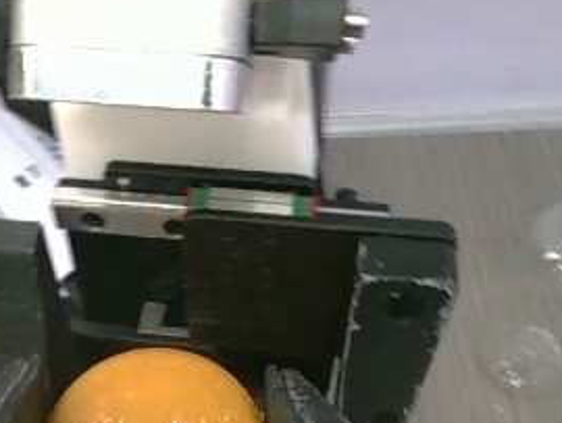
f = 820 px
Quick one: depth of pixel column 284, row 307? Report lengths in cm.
19.6 cm
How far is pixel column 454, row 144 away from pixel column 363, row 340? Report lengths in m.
0.594 m
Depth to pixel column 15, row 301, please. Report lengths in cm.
17.7 cm
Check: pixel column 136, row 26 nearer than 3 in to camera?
no
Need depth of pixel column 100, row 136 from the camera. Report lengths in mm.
181 mm
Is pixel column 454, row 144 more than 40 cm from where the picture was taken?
yes
